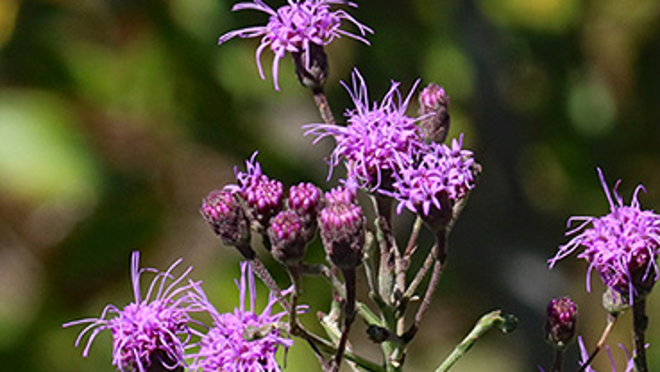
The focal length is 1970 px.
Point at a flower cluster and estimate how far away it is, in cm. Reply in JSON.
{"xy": [208, 349], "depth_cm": 25.9}
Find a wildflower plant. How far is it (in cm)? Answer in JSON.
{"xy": [372, 338], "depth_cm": 24.6}
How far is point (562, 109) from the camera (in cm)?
53.0
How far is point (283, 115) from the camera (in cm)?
53.4
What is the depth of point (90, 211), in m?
0.54
